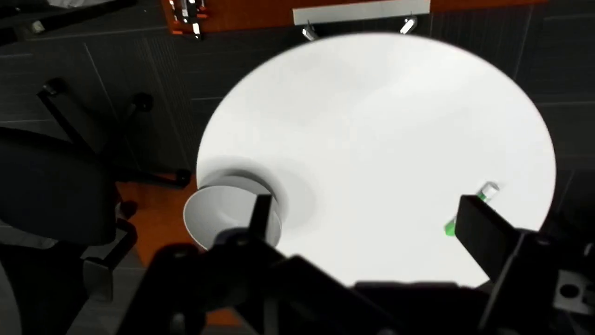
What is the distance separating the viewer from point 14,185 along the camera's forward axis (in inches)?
44.94

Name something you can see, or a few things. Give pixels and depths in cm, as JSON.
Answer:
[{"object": "table", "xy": [372, 117], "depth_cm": 50.7}, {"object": "bowl", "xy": [242, 183], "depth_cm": 55.7}, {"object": "marker", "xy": [489, 190], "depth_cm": 54.4}]

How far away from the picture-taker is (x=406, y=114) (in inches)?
19.55

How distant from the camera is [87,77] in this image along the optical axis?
1413mm

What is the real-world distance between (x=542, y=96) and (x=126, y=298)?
2.53 metres

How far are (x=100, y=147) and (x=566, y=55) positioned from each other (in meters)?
1.92

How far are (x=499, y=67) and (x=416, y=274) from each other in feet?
2.95

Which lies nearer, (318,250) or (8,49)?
(318,250)

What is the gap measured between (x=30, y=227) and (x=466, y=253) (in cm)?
144.3

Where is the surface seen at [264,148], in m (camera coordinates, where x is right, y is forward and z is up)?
(-0.058, 0.566, 0.035)

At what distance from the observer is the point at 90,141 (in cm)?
159.6

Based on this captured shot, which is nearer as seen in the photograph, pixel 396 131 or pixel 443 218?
pixel 396 131

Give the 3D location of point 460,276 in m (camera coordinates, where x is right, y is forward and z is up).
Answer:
(0.316, 0.669, -0.211)

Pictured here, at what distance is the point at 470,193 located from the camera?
1.828ft

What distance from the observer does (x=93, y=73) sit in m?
1.40

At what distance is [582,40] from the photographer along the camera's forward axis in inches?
44.06

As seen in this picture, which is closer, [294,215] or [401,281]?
[294,215]

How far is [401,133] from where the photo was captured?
1.688ft
